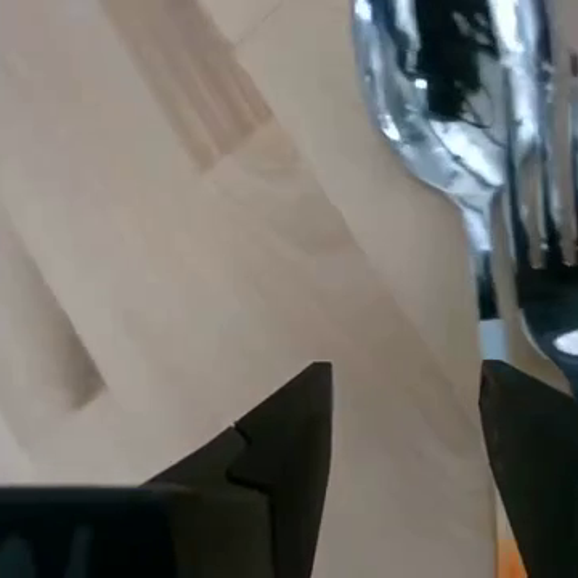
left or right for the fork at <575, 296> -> Right, as far as I can tell.
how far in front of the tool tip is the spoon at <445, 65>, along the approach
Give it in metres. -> The spoon at <445, 65>: 0.026 m.
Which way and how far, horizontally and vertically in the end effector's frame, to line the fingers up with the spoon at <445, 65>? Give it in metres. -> Move 0.009 m to the right and 0.062 m up.
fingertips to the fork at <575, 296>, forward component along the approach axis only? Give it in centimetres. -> That'd be 0.8 cm.
